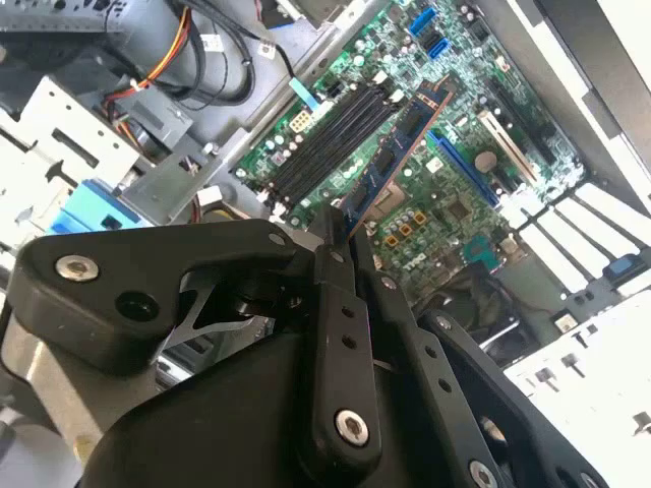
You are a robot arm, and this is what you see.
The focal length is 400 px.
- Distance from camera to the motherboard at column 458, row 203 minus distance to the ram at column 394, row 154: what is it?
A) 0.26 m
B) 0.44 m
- A)
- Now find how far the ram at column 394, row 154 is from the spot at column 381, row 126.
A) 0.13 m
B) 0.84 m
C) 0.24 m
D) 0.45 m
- C)
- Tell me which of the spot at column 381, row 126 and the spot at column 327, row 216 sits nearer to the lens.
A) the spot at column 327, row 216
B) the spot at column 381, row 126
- A)
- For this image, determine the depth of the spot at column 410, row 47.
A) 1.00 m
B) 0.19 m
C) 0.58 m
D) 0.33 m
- D)
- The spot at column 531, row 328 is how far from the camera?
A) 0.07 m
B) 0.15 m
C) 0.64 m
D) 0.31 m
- D)
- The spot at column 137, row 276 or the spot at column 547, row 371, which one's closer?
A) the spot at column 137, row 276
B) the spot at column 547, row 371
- A)
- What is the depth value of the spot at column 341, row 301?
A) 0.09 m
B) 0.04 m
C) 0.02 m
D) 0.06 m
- A)
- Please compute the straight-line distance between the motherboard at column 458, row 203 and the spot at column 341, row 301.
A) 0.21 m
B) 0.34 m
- B)
